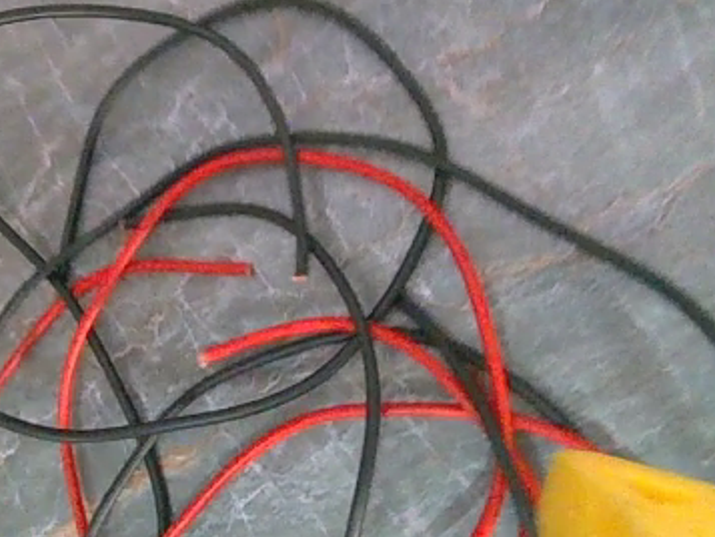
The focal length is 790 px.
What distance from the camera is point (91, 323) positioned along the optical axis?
0.209m

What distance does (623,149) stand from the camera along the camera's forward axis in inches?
7.23

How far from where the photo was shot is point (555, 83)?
18.8cm

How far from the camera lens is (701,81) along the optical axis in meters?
0.180

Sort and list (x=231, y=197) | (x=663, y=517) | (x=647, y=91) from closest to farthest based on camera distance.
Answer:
1. (x=663, y=517)
2. (x=647, y=91)
3. (x=231, y=197)

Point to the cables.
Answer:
(285, 341)

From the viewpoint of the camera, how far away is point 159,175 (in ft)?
0.698

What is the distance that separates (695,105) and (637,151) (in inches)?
0.61

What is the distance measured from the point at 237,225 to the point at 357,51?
0.055 metres

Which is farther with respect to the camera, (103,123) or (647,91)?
(103,123)

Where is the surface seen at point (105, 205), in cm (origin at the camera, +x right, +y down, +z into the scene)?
(-7.2, -1.8, 21.7)

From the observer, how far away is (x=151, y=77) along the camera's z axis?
21.5cm

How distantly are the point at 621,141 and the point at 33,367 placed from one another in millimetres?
168

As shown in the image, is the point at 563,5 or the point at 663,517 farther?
the point at 563,5

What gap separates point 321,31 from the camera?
202mm

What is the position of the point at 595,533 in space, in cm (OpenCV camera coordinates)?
(2.4, 2.7, 8.6)

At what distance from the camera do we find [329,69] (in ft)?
0.661

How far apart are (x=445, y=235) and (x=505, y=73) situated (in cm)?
4.3
